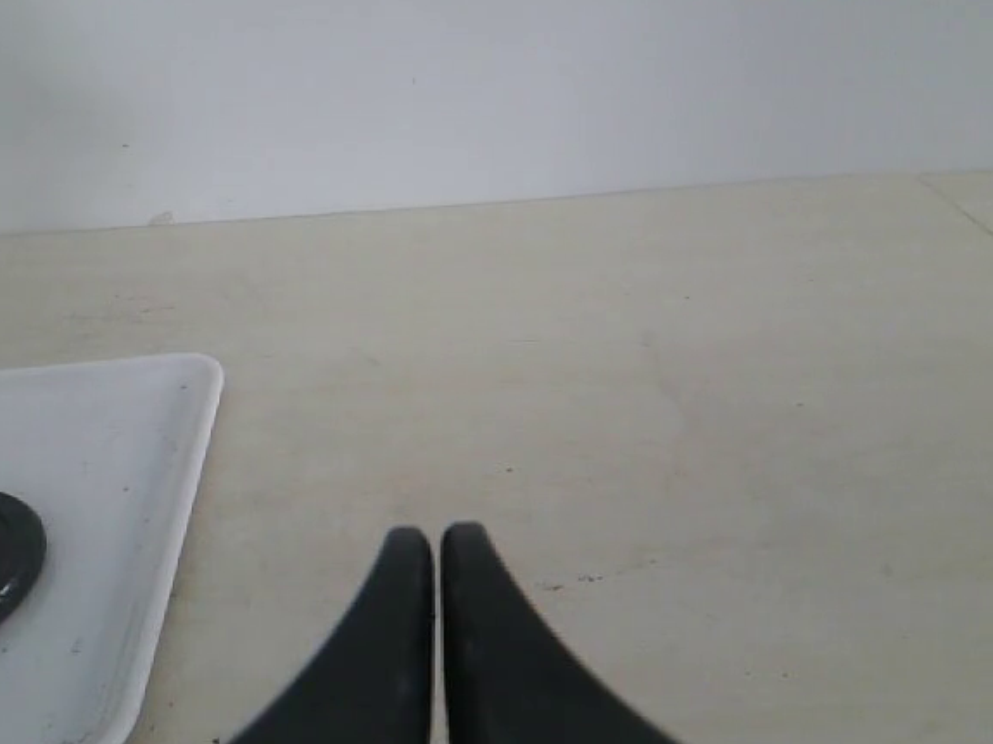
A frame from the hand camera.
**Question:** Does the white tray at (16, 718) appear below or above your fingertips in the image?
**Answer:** below

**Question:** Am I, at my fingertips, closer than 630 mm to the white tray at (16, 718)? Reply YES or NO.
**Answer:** YES

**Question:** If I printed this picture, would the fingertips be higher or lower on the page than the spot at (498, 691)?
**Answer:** higher

